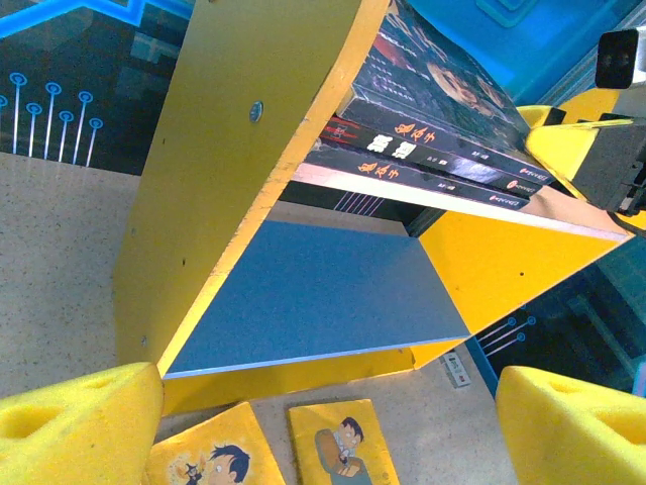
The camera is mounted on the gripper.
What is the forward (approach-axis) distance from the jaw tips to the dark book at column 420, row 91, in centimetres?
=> 16.4
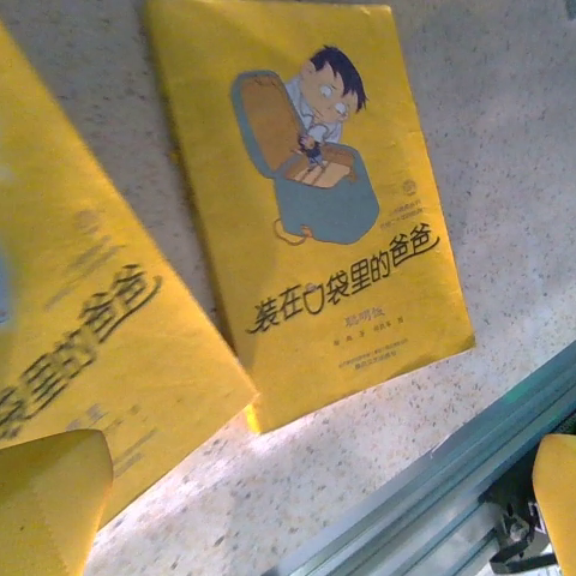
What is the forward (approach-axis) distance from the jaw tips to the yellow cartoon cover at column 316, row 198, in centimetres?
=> 17.4
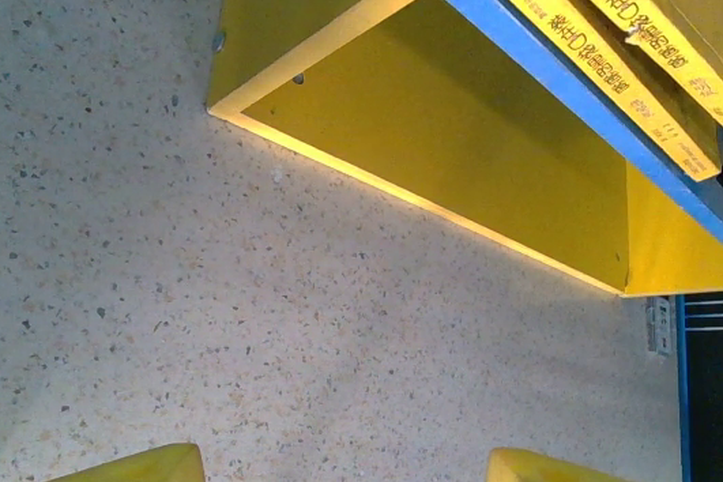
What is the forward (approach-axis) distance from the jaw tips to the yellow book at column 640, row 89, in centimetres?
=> 16.2
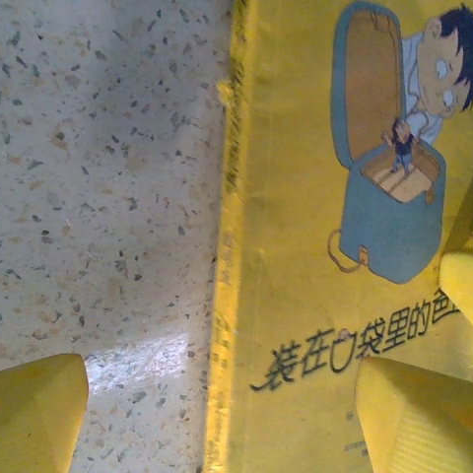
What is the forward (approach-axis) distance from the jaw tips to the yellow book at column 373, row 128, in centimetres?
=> 7.0
